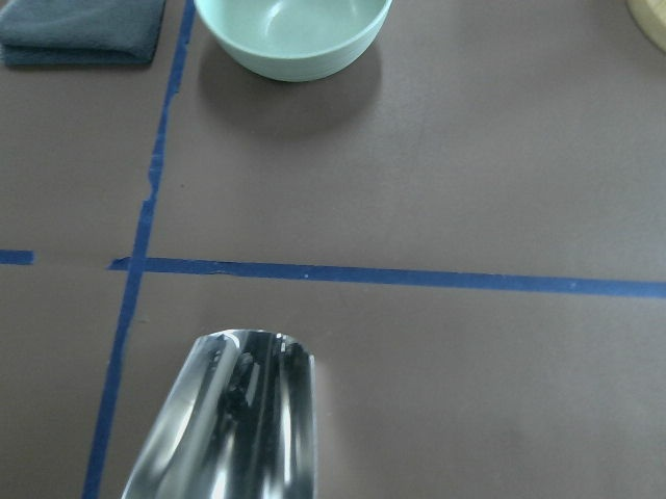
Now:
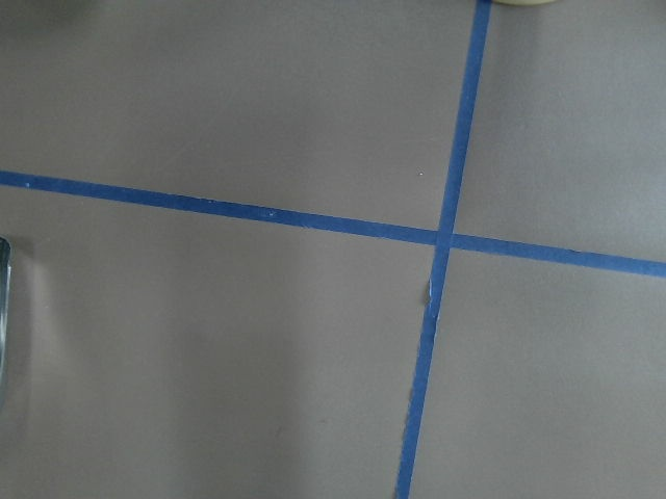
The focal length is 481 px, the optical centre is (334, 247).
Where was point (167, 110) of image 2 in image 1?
[446, 193]
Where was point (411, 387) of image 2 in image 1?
out of view
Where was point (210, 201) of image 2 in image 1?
[504, 276]
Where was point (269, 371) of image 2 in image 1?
[609, 473]
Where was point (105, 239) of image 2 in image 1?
[394, 327]
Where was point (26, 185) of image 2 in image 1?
[304, 276]
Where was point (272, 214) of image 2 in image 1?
[574, 285]
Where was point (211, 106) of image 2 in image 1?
[490, 185]
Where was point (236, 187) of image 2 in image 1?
[529, 260]
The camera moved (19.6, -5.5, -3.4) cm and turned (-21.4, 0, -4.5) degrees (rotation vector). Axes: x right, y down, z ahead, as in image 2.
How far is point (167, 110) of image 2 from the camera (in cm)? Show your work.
In image 1: (446, 193)
Lens distortion: small
Without the rotation = (446, 193) rotated by (21.4, 0, 4.5) degrees = (471, 4)
Parallax in x = 471 - 167 = 304 px
Pixels from centre = 471 - 334 = 137 px
Depth = (focal length * move right - pixels from centre * move ahead) / parallax = (481 * 19.6 - 137 * (-3.4)) / 304 = (9427.6 - (-465.8)) / 304 = 9893.4 / 304 = 32.5 cm
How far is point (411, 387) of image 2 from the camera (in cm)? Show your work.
In image 1: out of view, so can't triangulate
Depth ~ 33.5 cm
